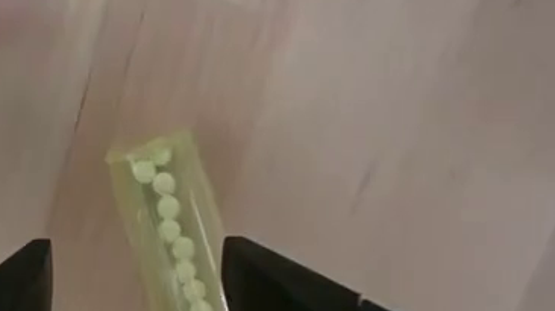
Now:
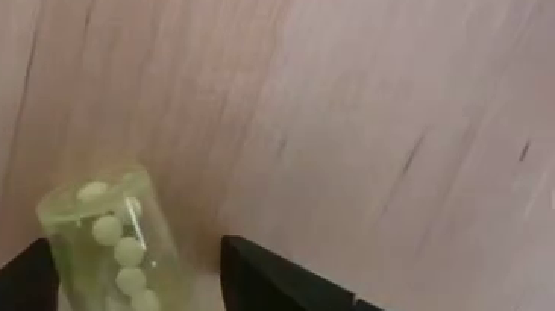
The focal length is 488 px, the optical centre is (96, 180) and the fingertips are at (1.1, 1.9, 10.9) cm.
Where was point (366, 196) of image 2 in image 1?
[335, 200]
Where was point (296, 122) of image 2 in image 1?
[281, 142]
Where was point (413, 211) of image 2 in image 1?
[372, 214]
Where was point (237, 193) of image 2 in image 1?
[238, 195]
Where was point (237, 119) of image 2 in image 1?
[237, 139]
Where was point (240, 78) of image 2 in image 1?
[239, 110]
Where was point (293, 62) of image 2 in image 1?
[277, 97]
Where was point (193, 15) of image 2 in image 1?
[204, 64]
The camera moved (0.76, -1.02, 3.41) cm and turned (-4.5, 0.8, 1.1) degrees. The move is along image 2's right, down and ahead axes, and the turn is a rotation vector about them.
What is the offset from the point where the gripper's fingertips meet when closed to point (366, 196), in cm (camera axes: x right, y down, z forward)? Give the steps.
Match in image 1: (335, 200)
Lens distortion: small
Without the rotation = (335, 200) rotated by (4.5, -0.8, -1.1) degrees = (327, 157)
Shift in x = 327 − 366 = -39 px
Pixels from centre = 327 − 96 = 231 px
Depth = (focal length × move right − pixels from centre × move ahead) / shift = (488 × 0.76 − 231 × 3.41) / (-39) = (370.88 − 787.71) / (-39) = -416.83 / (-39) = 10.7 cm
Right of the camera = (x − centre x) × depth / focal length = (366 − 96) × 10.7 / 488 = 5.9 cm
Down from the camera = (y − centre y) × depth / focal length = (196 − 180) × 10.7 / 488 = 0.4 cm
From the fingertips = (right, down, depth) − fingertips = (5.9, 0.4, 10.7) − (1.1, 1.9, 10.9) = (4.8, -1.5, -0.2) cm
Between the fingers? maybe
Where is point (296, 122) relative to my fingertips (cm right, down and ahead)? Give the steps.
Match in image 1: (281, 142)
Lens distortion: small
Without the rotation = (281, 142) rotated by (4.5, -0.8, -1.1) degrees = (274, 100)
Shift in x = 274 − 296 = -22 px
Pixels from centre = 274 − 96 = 178 px
Depth = (focal length × move right − pixels from centre × move ahead) / shift = (488 × 0.76 − 178 × 3.41) / (-22) = (370.88 − 606.98) / (-22) = -236.1 / (-22) = 10.7 cm
Right of the camera = (x − centre x) × depth / focal length = (296 − 96) × 10.7 / 488 = 4.4 cm
Down from the camera = (y − centre y) × depth / focal length = (122 − 180) × 10.7 / 488 = -1.3 cm
From the fingertips = (right, down, depth) − fingertips = (4.4, -1.3, 10.7) − (1.1, 1.9, 10.9) = (3.3, -3.2, -0.2) cm
Between the fingers? no
